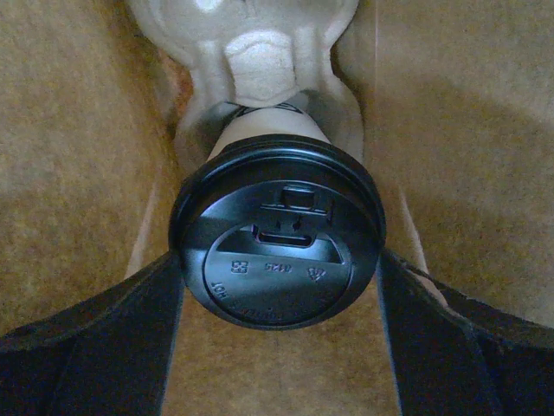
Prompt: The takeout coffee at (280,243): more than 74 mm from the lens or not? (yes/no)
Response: Yes

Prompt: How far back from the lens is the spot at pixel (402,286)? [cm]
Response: Around 9.4 cm

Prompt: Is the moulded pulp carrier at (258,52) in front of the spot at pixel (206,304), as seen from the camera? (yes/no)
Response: No

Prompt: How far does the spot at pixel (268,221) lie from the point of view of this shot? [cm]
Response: Around 12.6 cm

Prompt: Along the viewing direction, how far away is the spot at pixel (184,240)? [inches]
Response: Around 4.9 in

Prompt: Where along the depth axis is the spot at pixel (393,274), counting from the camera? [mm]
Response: Around 111 mm

